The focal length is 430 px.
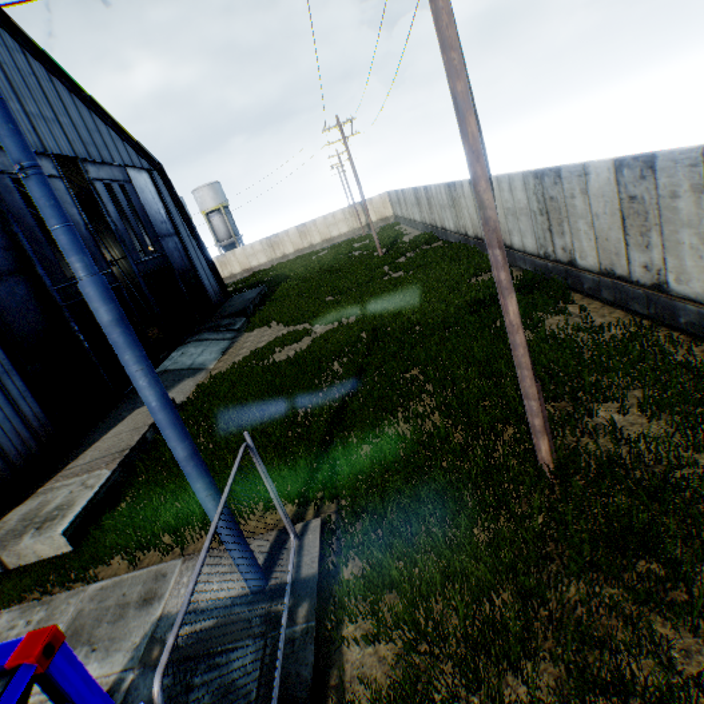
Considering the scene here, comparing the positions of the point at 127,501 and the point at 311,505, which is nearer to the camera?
the point at 311,505

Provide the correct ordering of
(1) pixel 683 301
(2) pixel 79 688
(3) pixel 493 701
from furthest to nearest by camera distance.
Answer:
(1) pixel 683 301, (3) pixel 493 701, (2) pixel 79 688

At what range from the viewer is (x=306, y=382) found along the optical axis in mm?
13910

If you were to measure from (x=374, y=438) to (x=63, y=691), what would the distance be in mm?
7288

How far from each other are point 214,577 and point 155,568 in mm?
1526

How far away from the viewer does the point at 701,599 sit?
15.2 feet

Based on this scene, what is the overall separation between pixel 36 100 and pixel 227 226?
133 ft

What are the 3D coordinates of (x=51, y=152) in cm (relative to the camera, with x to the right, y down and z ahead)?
(-1331, -880, 1826)

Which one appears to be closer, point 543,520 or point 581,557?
point 581,557

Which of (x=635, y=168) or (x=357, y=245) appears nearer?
(x=635, y=168)

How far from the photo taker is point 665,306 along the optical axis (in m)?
9.66

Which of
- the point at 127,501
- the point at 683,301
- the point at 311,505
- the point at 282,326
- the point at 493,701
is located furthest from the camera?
the point at 282,326

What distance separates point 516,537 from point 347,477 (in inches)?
137

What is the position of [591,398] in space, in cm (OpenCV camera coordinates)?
(448, 88, 827)

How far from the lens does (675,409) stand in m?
7.51

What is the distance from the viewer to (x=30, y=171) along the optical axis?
175 inches

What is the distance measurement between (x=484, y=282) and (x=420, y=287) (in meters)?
2.82

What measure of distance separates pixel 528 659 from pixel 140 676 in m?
5.08

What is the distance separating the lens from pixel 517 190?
15192 mm

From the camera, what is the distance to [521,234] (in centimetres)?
1616

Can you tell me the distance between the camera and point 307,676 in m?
5.10

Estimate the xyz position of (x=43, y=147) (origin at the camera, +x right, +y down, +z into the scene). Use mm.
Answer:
(-13645, -9023, 18210)

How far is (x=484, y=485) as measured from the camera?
23.7 ft
